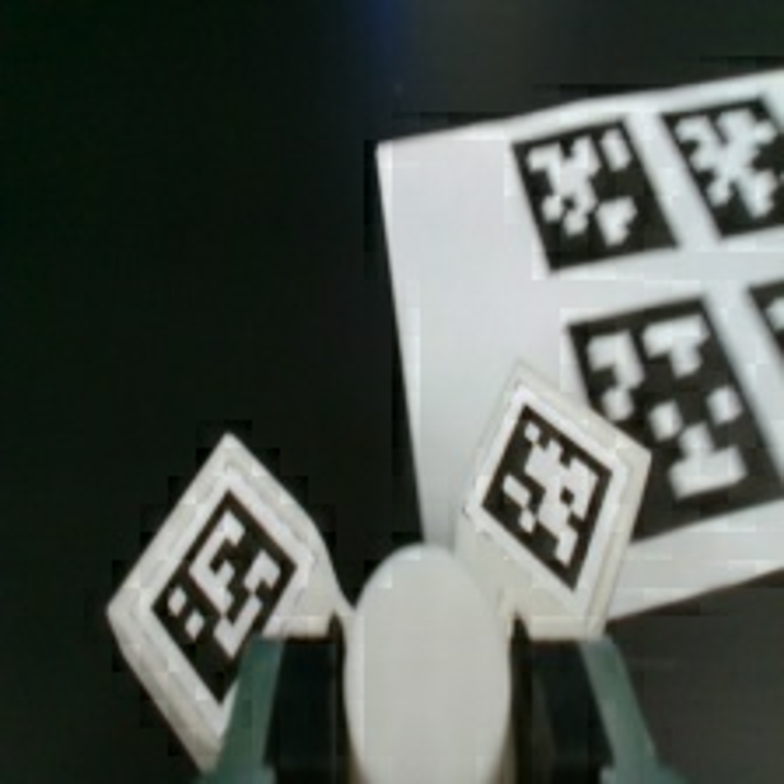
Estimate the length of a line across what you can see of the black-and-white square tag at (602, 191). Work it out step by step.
Physical size: about 4.4 cm
Edge pixels: (534, 211), (649, 179)
Apparent size = sqrt((649 - 534)^2 + (211 - 179)^2) = 119 px
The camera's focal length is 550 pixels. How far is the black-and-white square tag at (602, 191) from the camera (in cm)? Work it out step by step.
Depth = focal length * physical size / apparent size = 550 * 4.4 / 119 = 20.3 cm
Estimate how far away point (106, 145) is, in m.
0.227
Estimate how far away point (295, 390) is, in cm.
16.7
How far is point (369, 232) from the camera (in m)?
0.197
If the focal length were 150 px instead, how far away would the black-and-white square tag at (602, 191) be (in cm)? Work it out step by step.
Depth = focal length * physical size / apparent size = 150 * 4.4 / 119 = 5.5 cm
